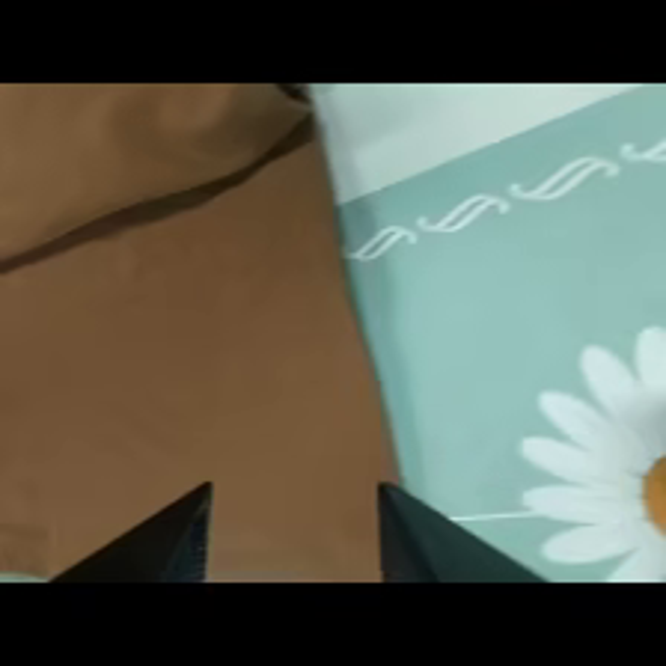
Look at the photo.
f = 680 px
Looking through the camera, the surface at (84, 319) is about 37.5 centimetres away.
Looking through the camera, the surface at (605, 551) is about 26.1 centimetres away.
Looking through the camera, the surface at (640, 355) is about 23.4 centimetres away.
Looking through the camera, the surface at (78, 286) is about 37.0 centimetres away.
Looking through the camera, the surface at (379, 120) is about 25.5 centimetres away.
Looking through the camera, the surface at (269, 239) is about 29.9 centimetres away.
